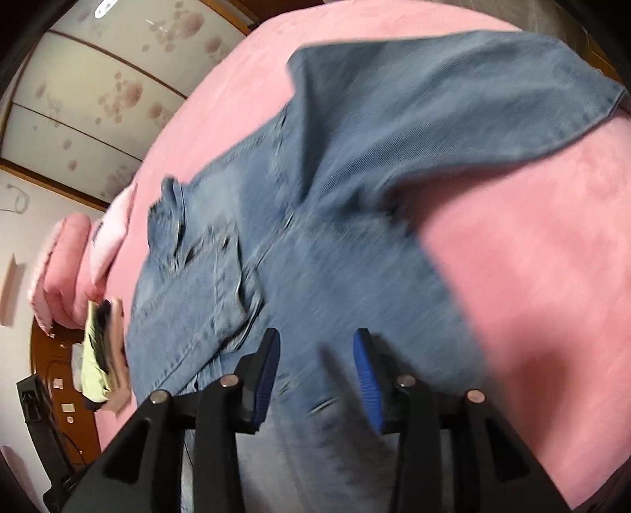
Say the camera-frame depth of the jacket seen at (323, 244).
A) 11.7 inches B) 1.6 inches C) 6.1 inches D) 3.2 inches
C
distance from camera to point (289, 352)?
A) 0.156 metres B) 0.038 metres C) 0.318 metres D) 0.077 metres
A
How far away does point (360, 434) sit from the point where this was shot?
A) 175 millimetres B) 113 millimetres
B
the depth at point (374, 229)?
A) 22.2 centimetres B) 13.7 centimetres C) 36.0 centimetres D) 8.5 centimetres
B
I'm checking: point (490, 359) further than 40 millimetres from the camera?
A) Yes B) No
A
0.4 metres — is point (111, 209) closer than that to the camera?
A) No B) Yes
A
